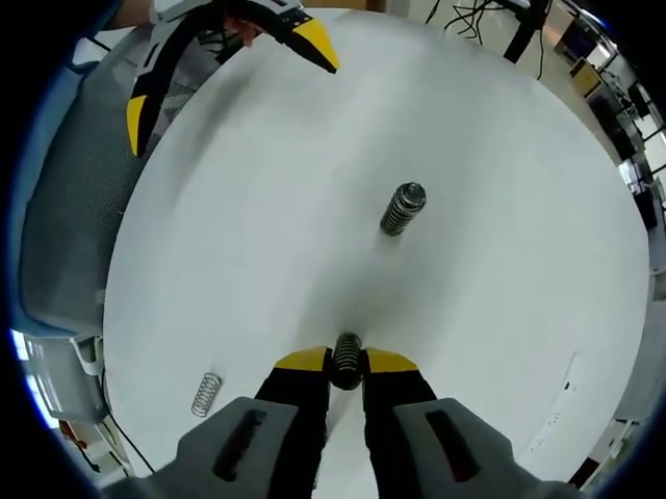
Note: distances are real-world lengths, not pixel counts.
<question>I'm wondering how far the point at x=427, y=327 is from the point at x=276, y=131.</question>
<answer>roughly 19.9 cm</answer>
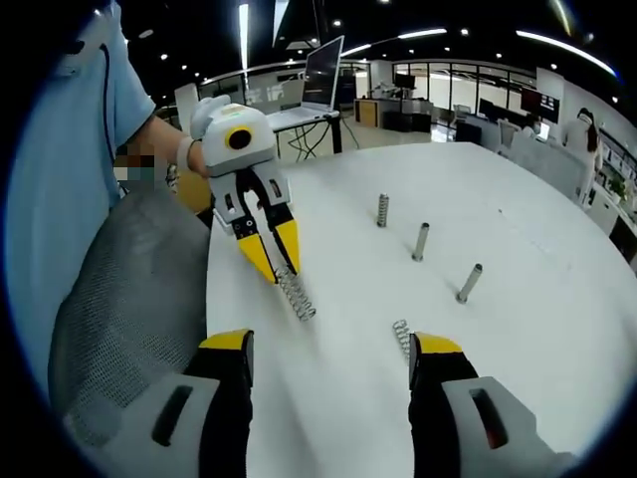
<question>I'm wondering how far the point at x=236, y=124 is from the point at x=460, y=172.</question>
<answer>roughly 61.0 cm</answer>
